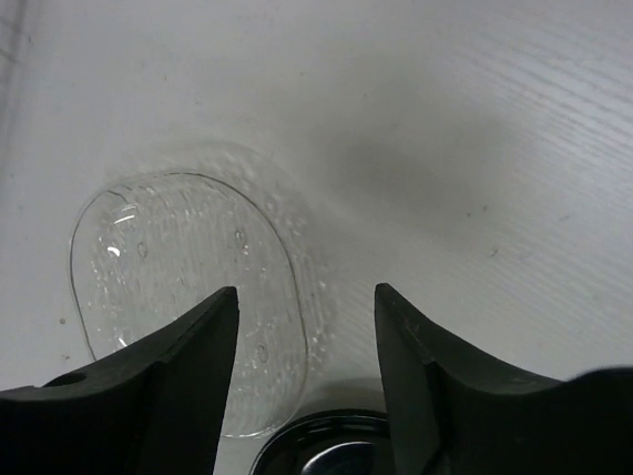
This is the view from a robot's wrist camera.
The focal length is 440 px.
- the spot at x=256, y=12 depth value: 19.7 cm
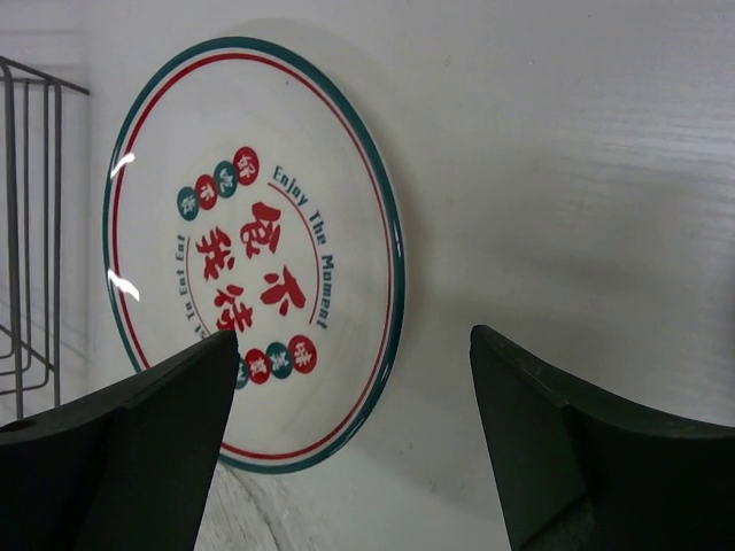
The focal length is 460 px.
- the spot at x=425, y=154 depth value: 17.5 cm
